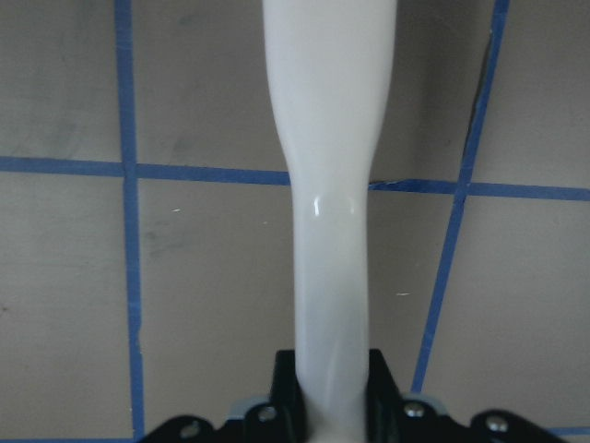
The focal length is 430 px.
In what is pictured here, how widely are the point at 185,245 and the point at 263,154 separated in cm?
8.7

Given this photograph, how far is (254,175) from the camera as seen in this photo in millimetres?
298

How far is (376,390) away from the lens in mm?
129

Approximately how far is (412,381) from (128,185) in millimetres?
285

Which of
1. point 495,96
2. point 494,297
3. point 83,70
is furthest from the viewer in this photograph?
point 494,297

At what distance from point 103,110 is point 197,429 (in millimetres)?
231

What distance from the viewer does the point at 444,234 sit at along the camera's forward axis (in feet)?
1.08

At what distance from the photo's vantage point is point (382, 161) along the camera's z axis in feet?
1.00

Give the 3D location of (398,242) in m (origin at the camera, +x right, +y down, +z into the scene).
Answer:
(0.075, 0.018, 0.327)

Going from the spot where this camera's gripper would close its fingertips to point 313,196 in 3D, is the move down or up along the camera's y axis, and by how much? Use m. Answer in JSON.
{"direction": "up", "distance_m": 0.067}

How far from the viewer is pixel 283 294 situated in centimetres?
33.3

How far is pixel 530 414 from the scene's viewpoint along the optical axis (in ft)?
1.32

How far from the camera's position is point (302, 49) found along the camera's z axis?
117 millimetres

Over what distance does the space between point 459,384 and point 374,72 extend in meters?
0.34

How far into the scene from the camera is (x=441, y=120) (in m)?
0.30

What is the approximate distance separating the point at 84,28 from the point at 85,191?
103mm

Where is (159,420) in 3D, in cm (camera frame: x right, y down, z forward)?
(-12.0, 17.2, 36.2)

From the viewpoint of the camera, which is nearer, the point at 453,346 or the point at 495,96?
the point at 495,96

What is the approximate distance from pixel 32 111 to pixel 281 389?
247 millimetres

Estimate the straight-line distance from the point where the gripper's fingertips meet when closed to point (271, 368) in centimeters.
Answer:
20.9

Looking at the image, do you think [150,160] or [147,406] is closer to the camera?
[150,160]

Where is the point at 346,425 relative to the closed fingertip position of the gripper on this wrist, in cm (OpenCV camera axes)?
(0.3, 0.2, -3.1)

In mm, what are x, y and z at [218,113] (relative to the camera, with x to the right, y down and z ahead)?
(-54, -70, 281)

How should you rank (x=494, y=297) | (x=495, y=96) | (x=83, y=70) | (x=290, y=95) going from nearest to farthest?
(x=290, y=95) < (x=83, y=70) < (x=495, y=96) < (x=494, y=297)

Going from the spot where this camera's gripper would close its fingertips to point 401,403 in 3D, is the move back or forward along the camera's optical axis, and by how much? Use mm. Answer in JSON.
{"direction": "back", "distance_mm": 42}

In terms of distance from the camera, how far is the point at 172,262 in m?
0.31

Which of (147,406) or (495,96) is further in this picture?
(147,406)
